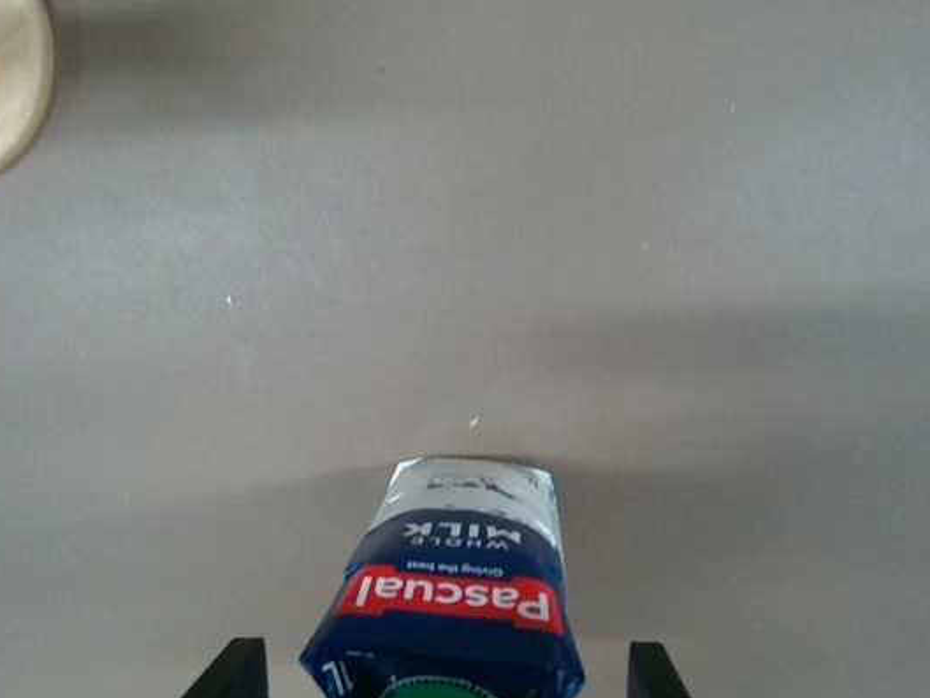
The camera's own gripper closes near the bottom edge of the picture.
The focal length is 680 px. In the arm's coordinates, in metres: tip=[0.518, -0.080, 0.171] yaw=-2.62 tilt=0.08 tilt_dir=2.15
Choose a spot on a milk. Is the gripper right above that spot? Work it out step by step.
Milk: pixel (452, 679)
Spot straight below the gripper: (446, 687)
Error right in the picture ~ 0.002 m
Error up in the picture ~ 0.007 m
Picture right, in the arm's axes = (cos(yaw), sin(yaw)) = (cos(-2.62), sin(-2.62)) = (-0.867, -0.498)
Picture up, in the arm's axes = (-sin(yaw), cos(yaw)) = (0.498, -0.867)
Move = error right * picture right + error up * picture up = 0.002 * (-0.867, -0.498) + 0.007 * (0.498, -0.867) = (0.002, -0.007) m
New position = tip + move = (0.518, -0.080) + (0.002, -0.007) = (0.520, -0.087) m
Length of the move = sqrt(0.002**2 + (-0.007)**2) = 0.007 m
Lined up (within 0.02 m)? 0.007 < 0.02, so yes
